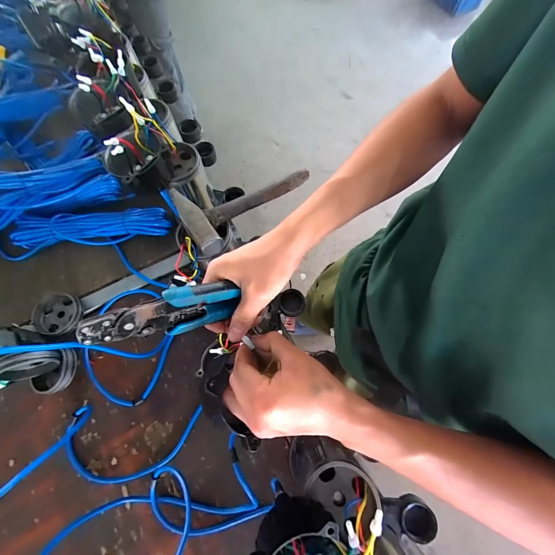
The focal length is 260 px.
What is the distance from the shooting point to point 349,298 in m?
0.415

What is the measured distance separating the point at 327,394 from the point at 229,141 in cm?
197.1

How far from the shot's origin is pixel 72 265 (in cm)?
61.9

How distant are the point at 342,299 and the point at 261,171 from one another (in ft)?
4.975

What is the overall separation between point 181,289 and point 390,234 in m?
0.274

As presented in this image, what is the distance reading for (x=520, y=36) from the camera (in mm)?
216

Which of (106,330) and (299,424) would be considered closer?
(106,330)

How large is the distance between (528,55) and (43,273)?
85.3cm

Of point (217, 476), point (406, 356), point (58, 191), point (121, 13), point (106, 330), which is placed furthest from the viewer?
point (121, 13)

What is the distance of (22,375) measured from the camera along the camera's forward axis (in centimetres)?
50.7

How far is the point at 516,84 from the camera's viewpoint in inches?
7.91

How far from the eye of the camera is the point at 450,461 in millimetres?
227

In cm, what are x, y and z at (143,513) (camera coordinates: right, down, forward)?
(-24.0, 42.2, 47.2)

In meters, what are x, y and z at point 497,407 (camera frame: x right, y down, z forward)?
(0.196, 0.116, 0.235)

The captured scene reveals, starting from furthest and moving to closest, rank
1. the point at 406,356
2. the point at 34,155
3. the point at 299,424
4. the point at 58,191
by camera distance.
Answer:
the point at 34,155 → the point at 58,191 → the point at 406,356 → the point at 299,424

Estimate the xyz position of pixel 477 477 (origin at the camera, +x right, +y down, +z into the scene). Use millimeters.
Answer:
(169, 168, 223)

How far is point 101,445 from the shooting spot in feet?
1.660

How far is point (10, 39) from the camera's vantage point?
34.54 inches

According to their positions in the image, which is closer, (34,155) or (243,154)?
(34,155)

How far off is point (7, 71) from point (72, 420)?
3.287ft

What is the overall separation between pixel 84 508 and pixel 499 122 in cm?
79.2

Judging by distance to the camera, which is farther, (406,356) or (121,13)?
(121,13)

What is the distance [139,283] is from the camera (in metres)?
0.601
